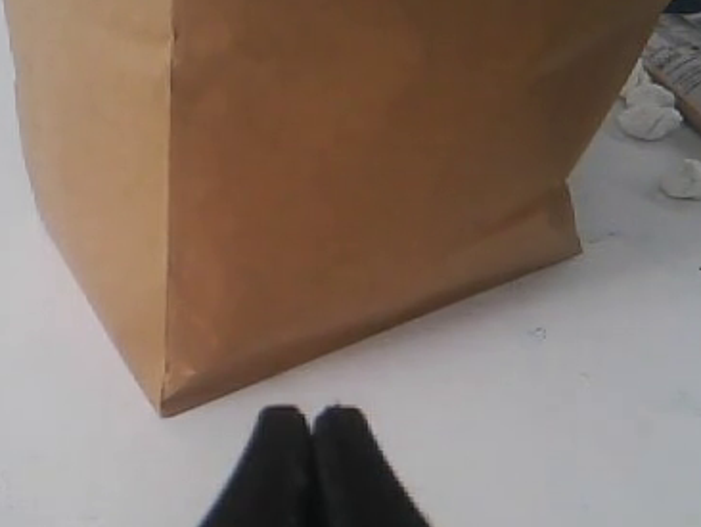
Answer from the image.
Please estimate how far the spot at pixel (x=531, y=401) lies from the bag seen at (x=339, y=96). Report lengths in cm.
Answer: My estimate is 14.3 centimeters.
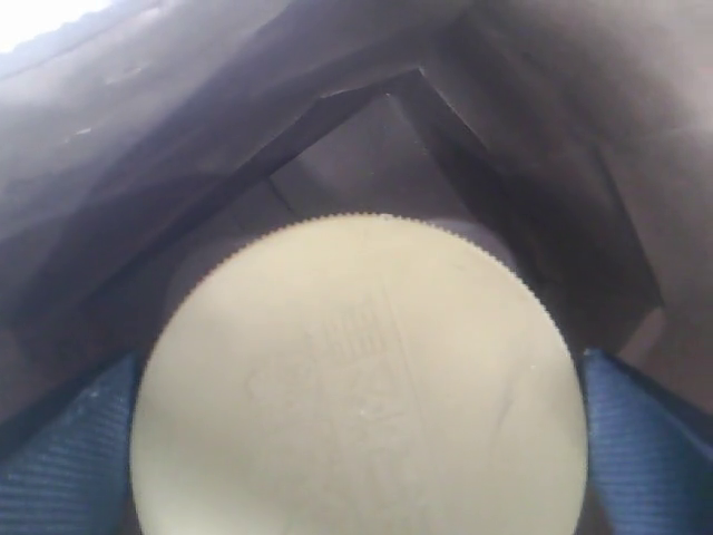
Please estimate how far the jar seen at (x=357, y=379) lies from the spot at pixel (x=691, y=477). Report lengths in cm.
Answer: My estimate is 4.7 centimeters.
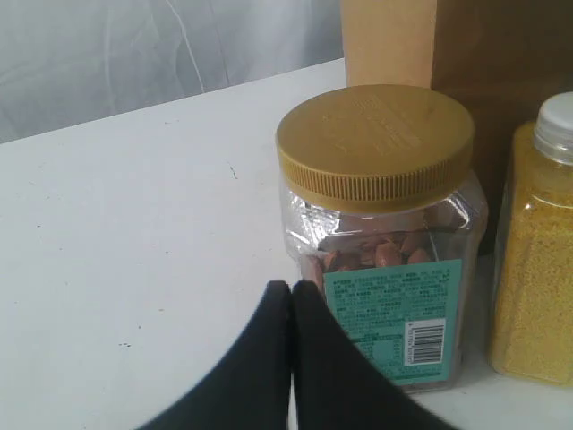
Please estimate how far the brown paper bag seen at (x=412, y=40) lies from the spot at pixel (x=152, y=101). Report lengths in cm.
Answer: My estimate is 59.9 centimeters.
